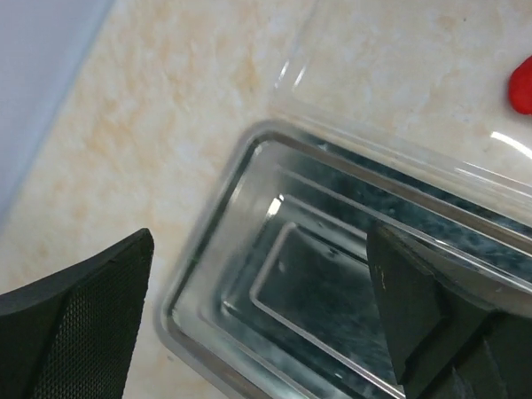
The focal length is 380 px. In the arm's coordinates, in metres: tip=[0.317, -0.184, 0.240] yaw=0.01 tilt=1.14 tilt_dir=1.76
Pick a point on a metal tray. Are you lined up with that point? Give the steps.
Metal tray: at (268, 318)
Spot straight below the gripper: (348, 261)
Offset right in the image: about -0.080 m
Offset up in the image: about -0.053 m
Image right, in the arm's axes = (cos(yaw), sin(yaw)) = (cos(0.01), sin(0.01)) = (1.000, 0.010)
Image up, in the arm's axes = (-sin(yaw), cos(yaw)) = (-0.010, 1.000)
Move = offset right * image right + offset up * image up = -0.080 * (1.000, 0.010) + (-0.053) * (-0.010, 1.000) = (-0.079, -0.054) m
Goal = tip + move = (0.317, -0.184) + (-0.079, -0.054) = (0.238, -0.238) m
Distance to move = sqrt((-0.079)^2 + (-0.054)^2) = 0.096 m
Lined up (within 0.02 m)? 0.096 >= 0.02, so no
